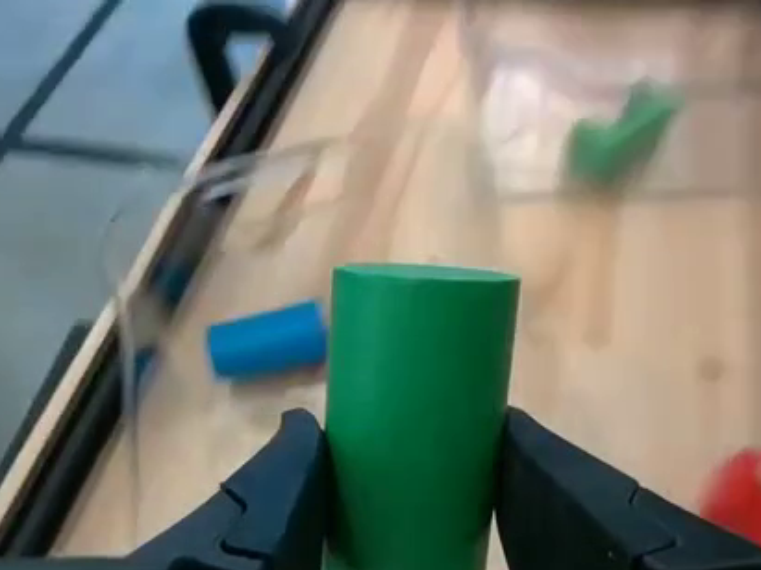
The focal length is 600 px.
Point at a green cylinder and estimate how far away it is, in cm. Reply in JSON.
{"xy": [421, 348], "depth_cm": 8.3}
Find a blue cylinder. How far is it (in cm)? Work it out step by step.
Location: (267, 343)
Edge pixels: (261, 313), (275, 372)
Apparent size = sqrt((275 - 261)^2 + (372 - 313)^2) = 61 px
Actual size ≈ 3.1 cm
Depth = focal length * actual size / apparent size = 600 * 3.1 / 61 = 30.5 cm
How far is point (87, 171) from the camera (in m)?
1.665
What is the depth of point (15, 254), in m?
1.540
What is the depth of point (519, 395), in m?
0.301
